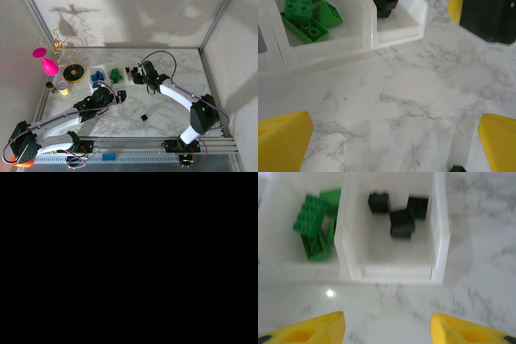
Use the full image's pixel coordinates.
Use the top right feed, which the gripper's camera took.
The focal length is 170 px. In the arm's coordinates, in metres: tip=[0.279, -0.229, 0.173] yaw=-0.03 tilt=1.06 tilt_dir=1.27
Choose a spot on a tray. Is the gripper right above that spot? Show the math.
Tray: at (369, 23)
Where the gripper would land: (343, 140)
Error right in the picture: about 0.001 m
Error up in the picture: about 0.154 m
Picture right, in the arm's axes = (cos(yaw), sin(yaw)) = (cos(-0.03), sin(-0.03)) = (1.000, -0.030)
Picture up, in the arm's axes = (-sin(yaw), cos(yaw)) = (0.030, 1.000)
Move = error right * picture right + error up * picture up = 0.001 * (1.000, -0.030) + 0.154 * (0.030, 1.000) = (0.006, 0.154) m
Goal = tip + move = (0.279, -0.229) + (0.006, 0.154) = (0.285, -0.075) m
Distance to move = sqrt(0.006^2 + 0.154^2) = 0.154 m
Lined up (within 0.02 m)? 0.154 >= 0.02, so no
